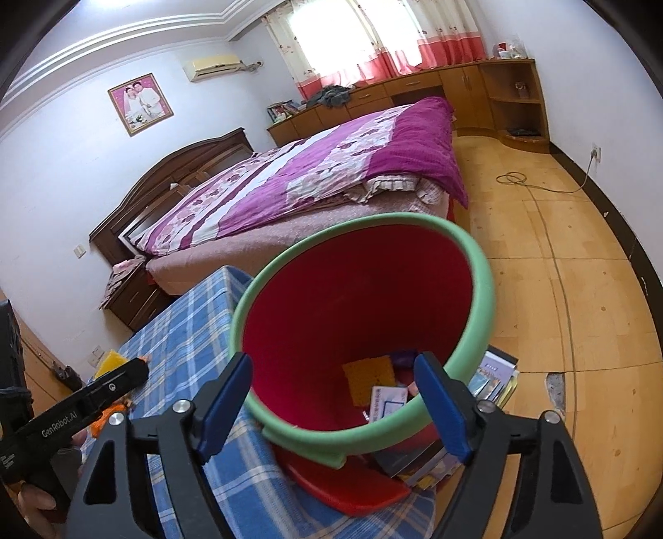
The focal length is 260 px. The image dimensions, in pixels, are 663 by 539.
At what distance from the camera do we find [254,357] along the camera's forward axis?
25.0 cm

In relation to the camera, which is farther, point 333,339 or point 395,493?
point 333,339

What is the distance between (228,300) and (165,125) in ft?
8.61

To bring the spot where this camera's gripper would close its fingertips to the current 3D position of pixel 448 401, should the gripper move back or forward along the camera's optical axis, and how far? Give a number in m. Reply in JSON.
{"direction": "back", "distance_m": 0.055}

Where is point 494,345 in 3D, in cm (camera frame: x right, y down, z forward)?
(49.7, 17.6, 65.5)

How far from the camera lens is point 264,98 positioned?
2.83m

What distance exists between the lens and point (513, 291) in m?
0.74

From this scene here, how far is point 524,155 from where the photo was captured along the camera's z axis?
1365 millimetres

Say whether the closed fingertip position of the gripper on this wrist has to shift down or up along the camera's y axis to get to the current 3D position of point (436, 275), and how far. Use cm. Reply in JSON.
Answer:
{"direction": "up", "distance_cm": 5.1}

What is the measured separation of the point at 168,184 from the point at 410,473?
8.449 feet

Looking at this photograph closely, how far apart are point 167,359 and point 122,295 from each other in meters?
1.59

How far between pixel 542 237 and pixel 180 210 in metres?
2.38

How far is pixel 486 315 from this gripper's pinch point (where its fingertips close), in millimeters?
95

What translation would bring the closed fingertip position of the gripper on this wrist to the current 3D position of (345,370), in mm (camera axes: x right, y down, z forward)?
(21, 98, 271)

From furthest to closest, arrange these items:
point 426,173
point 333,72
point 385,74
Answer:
point 333,72 → point 385,74 → point 426,173

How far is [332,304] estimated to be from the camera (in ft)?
1.13

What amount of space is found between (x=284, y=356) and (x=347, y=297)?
116 mm

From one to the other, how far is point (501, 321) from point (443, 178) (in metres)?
0.51

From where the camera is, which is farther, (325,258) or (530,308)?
(530,308)

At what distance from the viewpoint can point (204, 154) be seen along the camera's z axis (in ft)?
7.02

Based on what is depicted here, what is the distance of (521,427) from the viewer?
2.24 inches

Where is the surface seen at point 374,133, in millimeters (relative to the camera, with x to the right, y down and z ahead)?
(191, -707, 996)

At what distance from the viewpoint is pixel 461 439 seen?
61 mm

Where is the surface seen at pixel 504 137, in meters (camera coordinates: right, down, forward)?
(1.495, -1.309, 1.537)

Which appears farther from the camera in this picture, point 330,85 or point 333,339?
point 330,85

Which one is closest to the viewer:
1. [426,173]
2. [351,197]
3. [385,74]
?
[426,173]

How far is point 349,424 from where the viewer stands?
34.4 centimetres
